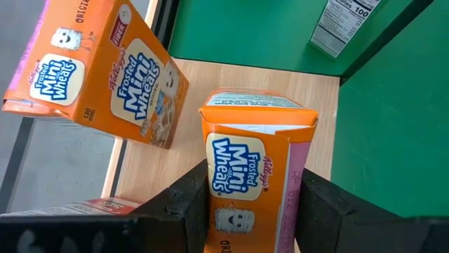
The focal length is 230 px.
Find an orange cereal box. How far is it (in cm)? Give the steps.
Location: (249, 161)
Opposite edges: (208, 170), (302, 170)
Span in pixels = 302 − 208 = 94 px
Physical span ≈ 3.2 cm
Distance from the camera = focal length × physical span / span in pixels = 230 × 3.2 / 94 = 7.8 cm
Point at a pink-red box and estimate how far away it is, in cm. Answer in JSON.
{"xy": [85, 206], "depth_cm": 14.9}
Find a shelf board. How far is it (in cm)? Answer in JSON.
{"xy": [309, 92], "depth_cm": 21.2}
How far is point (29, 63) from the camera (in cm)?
10.4
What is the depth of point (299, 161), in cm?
7.6
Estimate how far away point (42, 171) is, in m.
1.146
